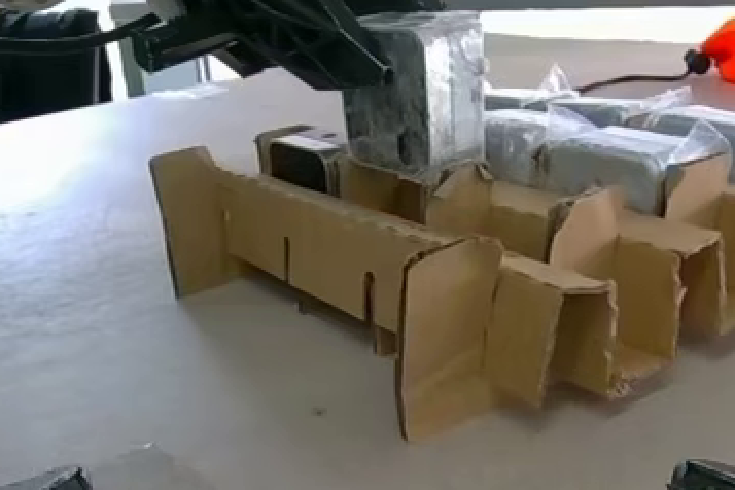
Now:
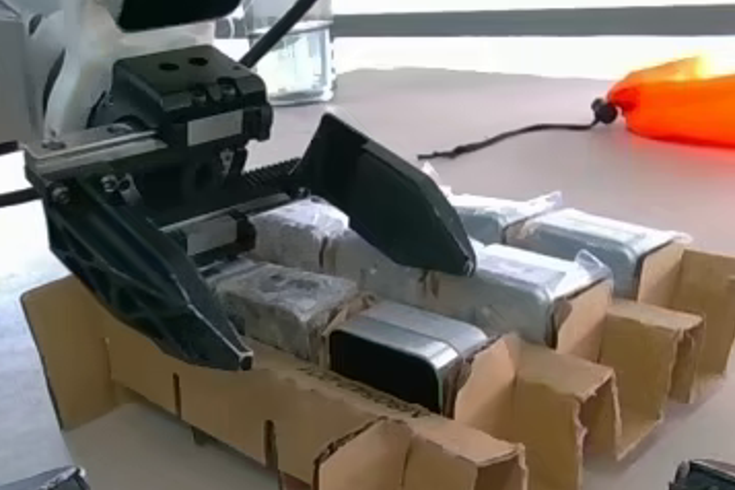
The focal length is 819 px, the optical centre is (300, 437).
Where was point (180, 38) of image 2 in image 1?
out of view
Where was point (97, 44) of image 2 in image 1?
out of view
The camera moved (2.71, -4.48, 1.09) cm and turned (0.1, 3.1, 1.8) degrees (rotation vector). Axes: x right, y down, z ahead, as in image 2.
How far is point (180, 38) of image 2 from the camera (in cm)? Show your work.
In image 1: out of view, so can't triangulate
Depth by eye ≈ 24.2 cm
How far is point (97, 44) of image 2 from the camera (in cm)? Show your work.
In image 1: out of view, so can't triangulate
Depth by eye ≈ 23.1 cm
